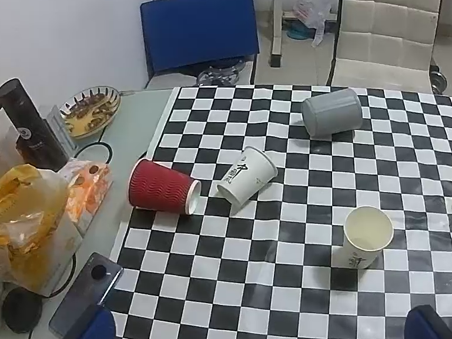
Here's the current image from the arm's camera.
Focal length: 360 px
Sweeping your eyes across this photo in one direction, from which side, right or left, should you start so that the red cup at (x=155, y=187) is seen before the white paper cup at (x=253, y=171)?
left
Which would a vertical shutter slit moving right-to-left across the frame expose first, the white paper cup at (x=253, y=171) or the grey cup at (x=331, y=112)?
the grey cup
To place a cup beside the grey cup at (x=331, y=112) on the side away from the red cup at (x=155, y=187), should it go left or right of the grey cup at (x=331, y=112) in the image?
right
